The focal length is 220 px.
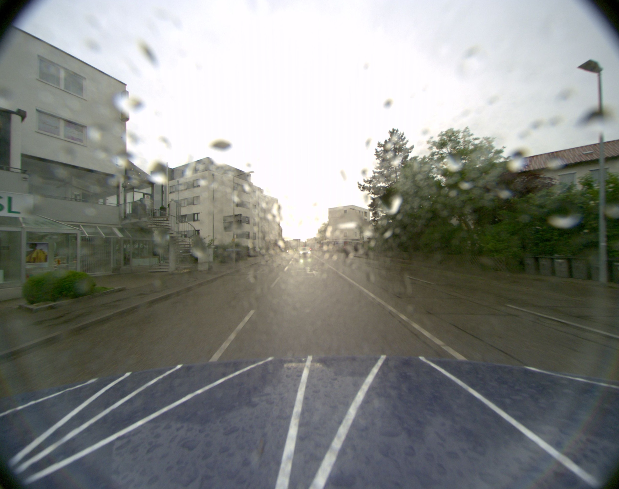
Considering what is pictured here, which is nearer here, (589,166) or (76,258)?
(76,258)

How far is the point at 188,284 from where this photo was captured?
387 inches

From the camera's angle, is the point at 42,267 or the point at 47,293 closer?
the point at 47,293

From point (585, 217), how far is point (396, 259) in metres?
15.8

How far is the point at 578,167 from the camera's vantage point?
20.4m

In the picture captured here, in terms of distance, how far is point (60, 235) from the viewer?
823cm

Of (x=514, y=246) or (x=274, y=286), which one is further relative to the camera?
(x=514, y=246)

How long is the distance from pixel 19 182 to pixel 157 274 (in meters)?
6.69

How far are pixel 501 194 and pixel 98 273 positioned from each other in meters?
29.1

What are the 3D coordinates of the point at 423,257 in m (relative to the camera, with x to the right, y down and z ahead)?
(10.11, 0.98, 19.42)

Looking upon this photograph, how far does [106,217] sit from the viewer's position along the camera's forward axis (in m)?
14.1

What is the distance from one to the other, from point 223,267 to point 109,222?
25.1 ft

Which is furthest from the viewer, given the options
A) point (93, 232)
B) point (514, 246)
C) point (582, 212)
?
point (93, 232)

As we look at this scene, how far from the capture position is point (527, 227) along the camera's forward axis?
1176 cm

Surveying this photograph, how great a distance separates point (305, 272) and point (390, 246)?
55.9 feet

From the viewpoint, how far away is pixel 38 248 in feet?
26.5

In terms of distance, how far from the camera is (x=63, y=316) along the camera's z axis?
5411 mm

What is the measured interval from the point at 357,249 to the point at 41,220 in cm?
6154

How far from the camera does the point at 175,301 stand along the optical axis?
23.9ft

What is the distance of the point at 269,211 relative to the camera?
233 ft

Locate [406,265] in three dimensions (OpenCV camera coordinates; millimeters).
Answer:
(7977, 1517, 18092)

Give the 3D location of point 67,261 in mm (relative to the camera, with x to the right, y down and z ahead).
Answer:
(-11759, 718, 10520)

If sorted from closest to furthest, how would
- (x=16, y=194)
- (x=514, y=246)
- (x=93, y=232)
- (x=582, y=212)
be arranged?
1. (x=16, y=194)
2. (x=582, y=212)
3. (x=514, y=246)
4. (x=93, y=232)
